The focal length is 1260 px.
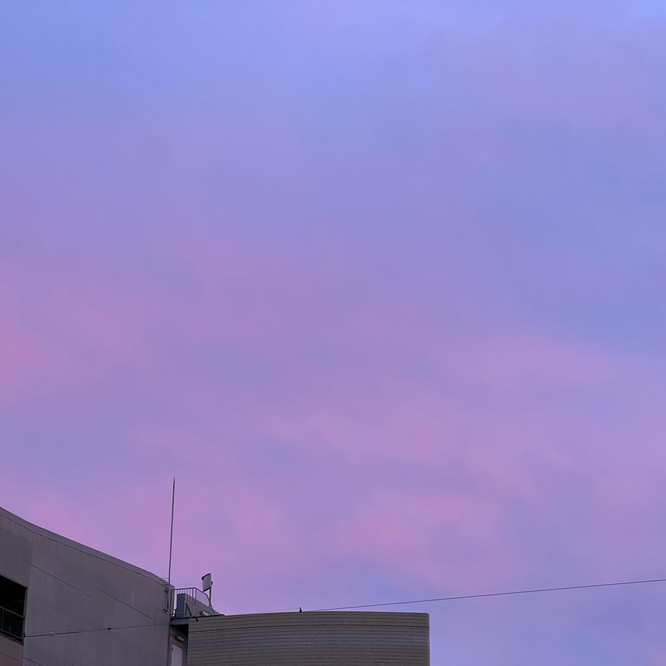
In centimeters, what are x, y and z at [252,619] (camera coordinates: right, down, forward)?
(-392, 1399, 6159)

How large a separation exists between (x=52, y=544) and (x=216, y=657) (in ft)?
33.7

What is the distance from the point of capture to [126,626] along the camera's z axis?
62188 mm

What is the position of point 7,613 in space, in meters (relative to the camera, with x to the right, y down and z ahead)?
(-14.10, 12.12, 54.56)

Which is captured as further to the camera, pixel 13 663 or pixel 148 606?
pixel 148 606

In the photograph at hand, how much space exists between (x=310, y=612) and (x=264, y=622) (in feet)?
7.45

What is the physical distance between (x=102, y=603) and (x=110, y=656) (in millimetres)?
2630

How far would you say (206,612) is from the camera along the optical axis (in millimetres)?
69312

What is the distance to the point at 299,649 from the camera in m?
60.3

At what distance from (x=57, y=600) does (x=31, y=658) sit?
9.97 ft

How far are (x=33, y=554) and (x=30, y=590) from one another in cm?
155

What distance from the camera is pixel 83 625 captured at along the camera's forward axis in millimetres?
58906

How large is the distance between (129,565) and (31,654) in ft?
29.4

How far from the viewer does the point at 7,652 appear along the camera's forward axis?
53.8 meters

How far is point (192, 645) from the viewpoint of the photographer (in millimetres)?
62250

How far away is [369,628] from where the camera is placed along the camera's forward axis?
60.8 metres

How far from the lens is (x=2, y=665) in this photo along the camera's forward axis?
53.3 metres

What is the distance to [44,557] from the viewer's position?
5656 cm

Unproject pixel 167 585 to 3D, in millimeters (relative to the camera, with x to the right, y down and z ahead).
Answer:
(-8702, 13279, 66375)
